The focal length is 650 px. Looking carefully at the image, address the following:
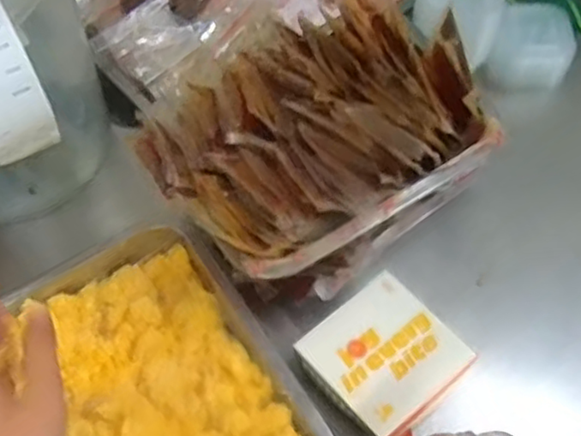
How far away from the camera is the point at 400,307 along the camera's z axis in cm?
55.3

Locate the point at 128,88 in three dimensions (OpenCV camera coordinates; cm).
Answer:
(-16.3, -12.4, 69.1)

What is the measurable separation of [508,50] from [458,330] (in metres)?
0.29

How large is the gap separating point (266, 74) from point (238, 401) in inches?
10.67

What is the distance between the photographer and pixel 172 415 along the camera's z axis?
0.53 meters

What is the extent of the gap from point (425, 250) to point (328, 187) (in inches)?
8.06

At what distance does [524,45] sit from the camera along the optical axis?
0.71 metres

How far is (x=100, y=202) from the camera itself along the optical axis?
2.577 ft

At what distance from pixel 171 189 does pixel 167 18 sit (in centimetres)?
27.8

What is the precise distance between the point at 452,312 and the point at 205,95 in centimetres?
32.6

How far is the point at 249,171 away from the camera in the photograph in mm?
508

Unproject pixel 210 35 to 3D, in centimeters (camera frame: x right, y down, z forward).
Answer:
(-8.0, -17.7, 69.7)

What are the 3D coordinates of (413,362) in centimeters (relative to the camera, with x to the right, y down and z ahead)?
(10.1, 12.1, 52.0)

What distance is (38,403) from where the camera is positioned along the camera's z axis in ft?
1.13

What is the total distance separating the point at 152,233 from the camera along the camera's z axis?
24.34 inches

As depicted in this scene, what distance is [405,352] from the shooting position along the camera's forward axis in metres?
0.52

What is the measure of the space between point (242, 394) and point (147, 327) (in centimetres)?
10.7

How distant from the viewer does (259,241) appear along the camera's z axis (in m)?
0.48
